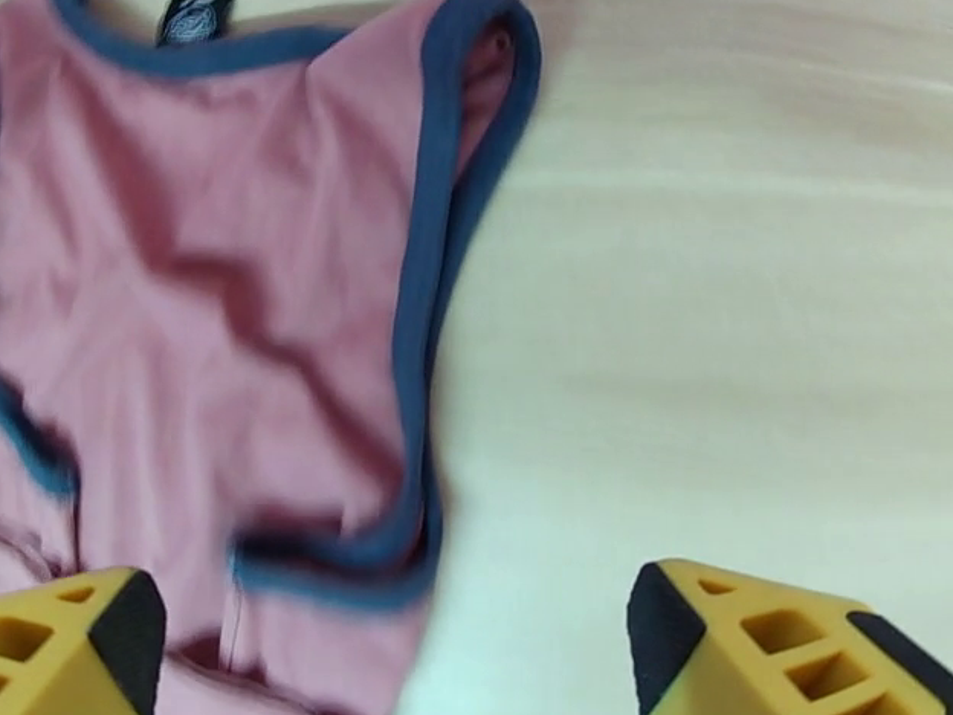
Prompt: Should the end effector go left or right so it's aligned with the fabric seen at x=220, y=231?
Response: Left

Prompt: how far sideways is the navy-edged strap seen at x=376, y=570 from the tool tip
Response: 0.6 cm left

Prompt: How far past the fingertips, in the pointing direction, is the fabric seen at x=220, y=231?
Response: 17.9 cm

Prompt: What's the approach distance from the fingertips to the navy-edged strap seen at x=376, y=570?
Response: 8.8 cm

